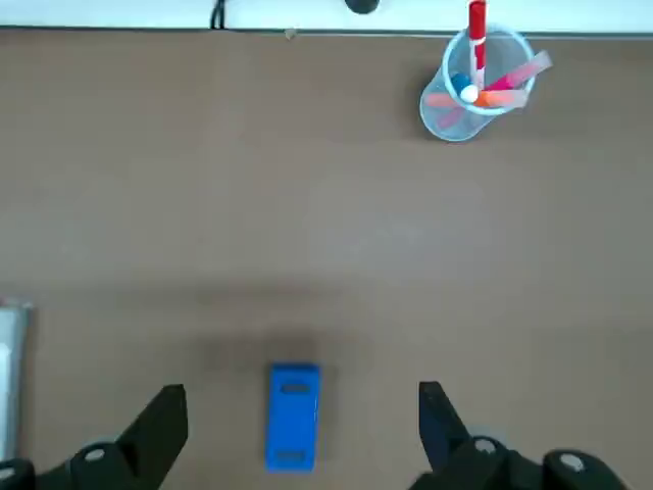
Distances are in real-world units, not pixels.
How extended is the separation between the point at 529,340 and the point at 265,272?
316 mm

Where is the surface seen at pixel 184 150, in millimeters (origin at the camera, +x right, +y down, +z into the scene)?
(-170, -114, 466)

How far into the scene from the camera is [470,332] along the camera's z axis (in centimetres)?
45.7

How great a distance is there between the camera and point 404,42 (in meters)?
0.472

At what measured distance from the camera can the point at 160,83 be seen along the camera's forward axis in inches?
18.50

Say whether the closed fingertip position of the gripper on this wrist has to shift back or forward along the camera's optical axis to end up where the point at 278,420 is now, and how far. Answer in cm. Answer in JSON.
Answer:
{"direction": "forward", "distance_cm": 26.5}

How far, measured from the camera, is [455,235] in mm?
462

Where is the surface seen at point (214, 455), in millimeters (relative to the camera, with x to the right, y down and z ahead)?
(-130, 241, 452)

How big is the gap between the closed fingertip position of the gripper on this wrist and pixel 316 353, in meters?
0.308

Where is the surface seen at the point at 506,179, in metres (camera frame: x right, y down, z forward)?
(0.211, -0.080, 0.465)

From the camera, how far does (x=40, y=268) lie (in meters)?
0.461

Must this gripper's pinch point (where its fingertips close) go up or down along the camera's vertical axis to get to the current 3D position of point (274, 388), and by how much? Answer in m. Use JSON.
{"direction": "down", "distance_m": 0.096}

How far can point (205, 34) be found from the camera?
47.2cm

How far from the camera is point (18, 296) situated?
1.507 ft

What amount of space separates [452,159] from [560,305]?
21.2 cm

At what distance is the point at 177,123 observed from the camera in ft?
1.535

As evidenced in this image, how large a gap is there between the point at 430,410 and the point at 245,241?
1.209 feet

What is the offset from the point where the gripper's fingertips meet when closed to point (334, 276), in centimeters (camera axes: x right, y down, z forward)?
(1.6, -2.1, 30.4)

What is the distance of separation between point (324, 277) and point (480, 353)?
20.1 centimetres

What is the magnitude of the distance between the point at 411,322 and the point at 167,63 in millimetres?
422

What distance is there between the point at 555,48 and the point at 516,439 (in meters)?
0.465

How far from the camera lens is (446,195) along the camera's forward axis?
464mm
